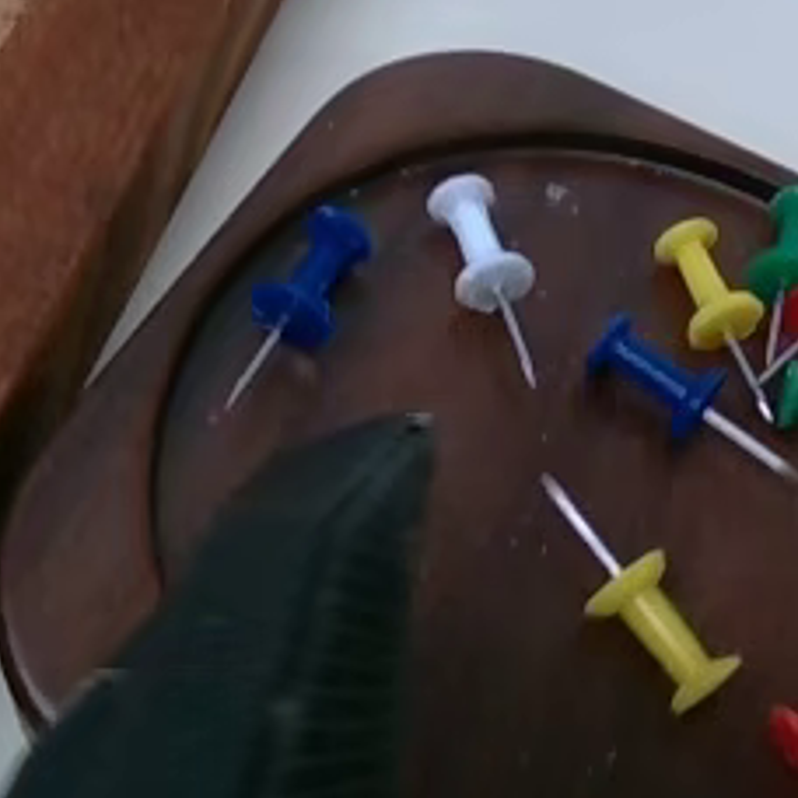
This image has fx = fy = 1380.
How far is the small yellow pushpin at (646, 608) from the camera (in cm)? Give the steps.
Actual span: about 2.6 cm
Edge pixels: (543, 488), (716, 689)
Span in pixels = sqrt((716 - 543)^2 + (689 - 488)^2) = 265 px
Depth = focal length * actual span / span in pixels = 1380 * 2.6 / 265 = 13.5 cm
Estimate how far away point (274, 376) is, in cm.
13.0
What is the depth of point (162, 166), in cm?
14.1
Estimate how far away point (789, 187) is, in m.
0.157
